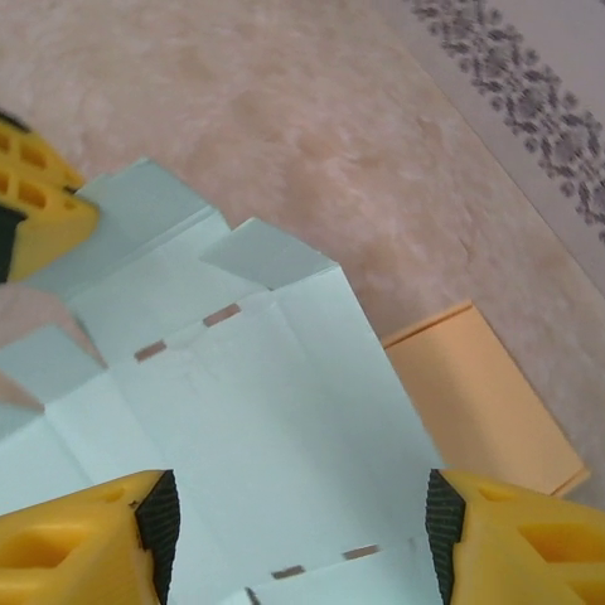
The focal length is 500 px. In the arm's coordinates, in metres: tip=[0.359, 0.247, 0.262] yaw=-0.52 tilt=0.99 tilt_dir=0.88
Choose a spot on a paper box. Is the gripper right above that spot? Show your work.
Paper box: pixel (248, 381)
Where the gripper would land: (209, 557)
Gap right in the picture ~ 0.006 m
Gap up in the picture ~ 0.072 m
Picture right, in the arm's axes = (cos(yaw), sin(yaw)) = (cos(-0.52), sin(-0.52)) = (0.868, -0.497)
Picture up, in the arm's axes = (-sin(yaw), cos(yaw)) = (0.497, 0.868)
Move = gap right * picture right + gap up * picture up = 0.006 * (0.868, -0.497) + 0.072 * (0.497, 0.868) = (0.041, 0.060) m
Target = tip + move = (0.359, 0.247) + (0.041, 0.060) = (0.400, 0.307) m
Length of the move = sqrt(0.041**2 + 0.060**2) = 0.073 m
Lined up (within 0.02 m)? 0.073 >= 0.02, so no
